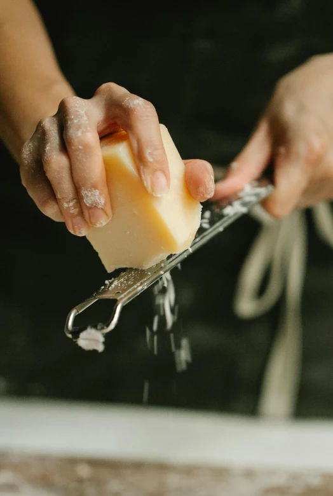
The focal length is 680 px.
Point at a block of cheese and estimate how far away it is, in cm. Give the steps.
Pixel: (143, 210)
Edge pixels: (145, 267), (161, 124)
Apparent span = sqrt((161 - 145)**2 + (267 - 124)**2) = 144 px
Actual span ~ 8.7 cm
Depth = focal length * actual span / apparent span = 680 * 8.7 / 144 = 41.1 cm
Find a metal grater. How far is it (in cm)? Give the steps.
Pixel: (152, 274)
Edge pixels: (67, 335), (269, 182)
Apparent span = sqrt((269 - 67)**2 + (335 - 182)**2) = 253 px
Actual span ~ 15.7 cm
Depth = focal length * actual span / apparent span = 680 * 15.7 / 253 = 42.2 cm
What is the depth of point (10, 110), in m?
0.508
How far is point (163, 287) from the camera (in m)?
0.512
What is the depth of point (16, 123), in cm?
50.4
